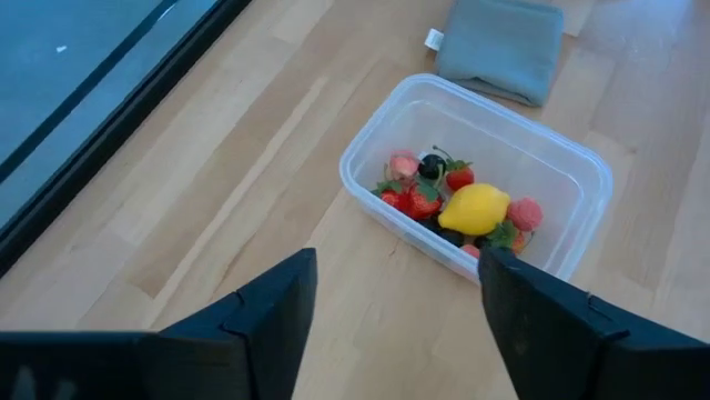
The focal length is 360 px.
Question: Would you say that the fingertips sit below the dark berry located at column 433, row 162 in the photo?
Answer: Yep.

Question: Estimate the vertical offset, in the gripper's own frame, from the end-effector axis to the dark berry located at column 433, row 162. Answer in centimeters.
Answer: The gripper's vertical error to the dark berry located at column 433, row 162, expressed in its own frame, is 2.2 centimeters down.

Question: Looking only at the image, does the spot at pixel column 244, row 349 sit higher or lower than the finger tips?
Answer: The spot at pixel column 244, row 349 is lower in the image.

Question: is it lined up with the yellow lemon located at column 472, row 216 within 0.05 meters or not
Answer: nope

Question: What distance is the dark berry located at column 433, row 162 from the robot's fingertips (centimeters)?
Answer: About 23.5 centimeters from the dark berry located at column 433, row 162.

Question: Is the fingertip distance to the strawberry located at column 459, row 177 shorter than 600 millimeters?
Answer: yep

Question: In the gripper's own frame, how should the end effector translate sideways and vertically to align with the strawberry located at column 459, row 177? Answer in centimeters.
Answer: To line the gripper up with the strawberry located at column 459, row 177 in its own frame, it should move 8.2 centimeters right and 3.5 centimeters down.

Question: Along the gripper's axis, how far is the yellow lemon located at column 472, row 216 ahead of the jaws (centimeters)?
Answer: About 18.0 centimeters along the axis.

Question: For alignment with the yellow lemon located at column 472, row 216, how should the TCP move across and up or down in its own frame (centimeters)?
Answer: The alignment correction needed for the yellow lemon located at column 472, row 216 in gripper coordinates is 8.3 centimeters right and 5.6 centimeters down.

